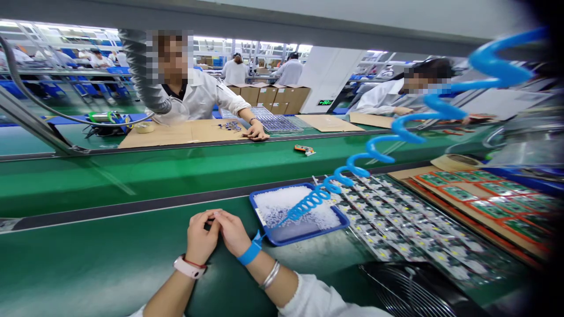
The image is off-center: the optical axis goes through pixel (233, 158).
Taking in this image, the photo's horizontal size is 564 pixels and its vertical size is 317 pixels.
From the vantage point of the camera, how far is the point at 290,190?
42.5cm

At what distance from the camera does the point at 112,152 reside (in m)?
0.60

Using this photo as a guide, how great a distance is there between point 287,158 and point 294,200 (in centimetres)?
27.9

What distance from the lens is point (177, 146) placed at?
633 mm

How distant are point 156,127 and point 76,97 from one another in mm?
4167

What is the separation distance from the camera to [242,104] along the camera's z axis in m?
0.81

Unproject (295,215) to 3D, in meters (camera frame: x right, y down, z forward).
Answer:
(0.167, 0.206, 0.372)

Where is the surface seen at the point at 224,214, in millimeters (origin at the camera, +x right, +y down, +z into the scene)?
(-23, 176, 326)

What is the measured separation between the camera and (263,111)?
5.016 feet

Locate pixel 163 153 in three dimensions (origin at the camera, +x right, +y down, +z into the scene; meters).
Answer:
(-0.334, -0.032, 0.652)

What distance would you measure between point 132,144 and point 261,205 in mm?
636

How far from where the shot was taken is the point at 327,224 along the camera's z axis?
14.12 inches

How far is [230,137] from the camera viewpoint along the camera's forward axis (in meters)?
0.71

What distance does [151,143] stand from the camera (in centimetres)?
63.6

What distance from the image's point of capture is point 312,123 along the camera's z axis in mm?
958

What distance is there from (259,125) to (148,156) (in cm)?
58.9

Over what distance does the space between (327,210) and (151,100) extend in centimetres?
69.6
